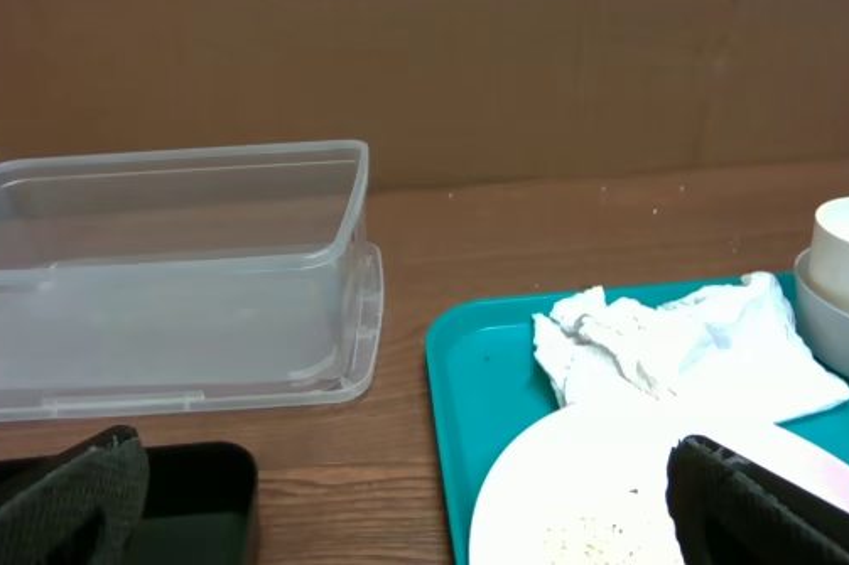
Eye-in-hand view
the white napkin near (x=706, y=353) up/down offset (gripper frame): Down: 5 inches.
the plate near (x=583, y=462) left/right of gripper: Right.
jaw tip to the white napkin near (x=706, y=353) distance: 11 inches.
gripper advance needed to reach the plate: 5 inches.
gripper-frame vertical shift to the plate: Down: 5 inches.
